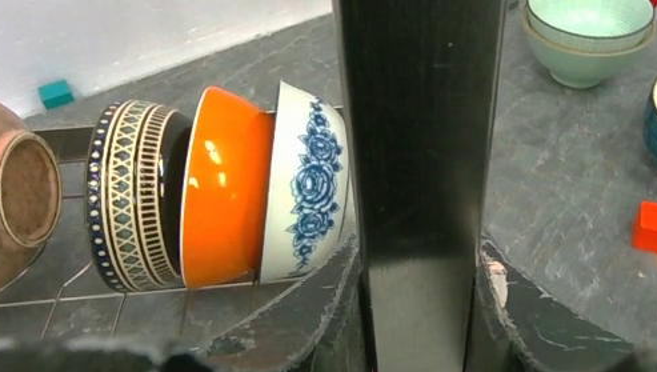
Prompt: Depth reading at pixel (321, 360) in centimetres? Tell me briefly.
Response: It's roughly 6.8 cm from the lens.

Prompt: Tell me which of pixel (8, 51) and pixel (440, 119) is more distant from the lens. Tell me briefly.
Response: Probably pixel (8, 51).

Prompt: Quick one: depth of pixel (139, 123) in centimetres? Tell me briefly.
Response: Roughly 31.6 cm from the viewpoint.

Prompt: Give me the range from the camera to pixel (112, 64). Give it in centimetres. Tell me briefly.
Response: 61.1 cm, roughly.

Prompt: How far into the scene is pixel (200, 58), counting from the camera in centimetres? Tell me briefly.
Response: The camera is 61.6 cm from pixel (200, 58).

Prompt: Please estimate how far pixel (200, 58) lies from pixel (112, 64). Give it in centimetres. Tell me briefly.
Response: Estimated: 8.4 cm.

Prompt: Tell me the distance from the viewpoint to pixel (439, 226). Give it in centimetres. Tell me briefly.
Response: Its depth is about 8.9 cm.

